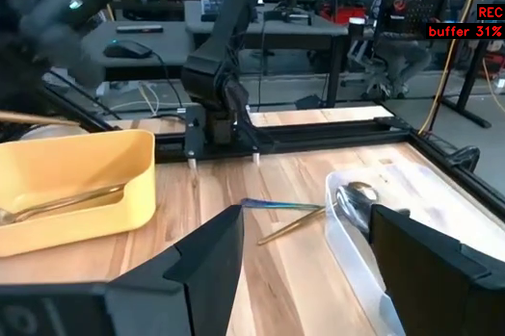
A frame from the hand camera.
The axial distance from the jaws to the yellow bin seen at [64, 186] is 29.0 cm.
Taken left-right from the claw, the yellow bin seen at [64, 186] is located 31.0 cm left.
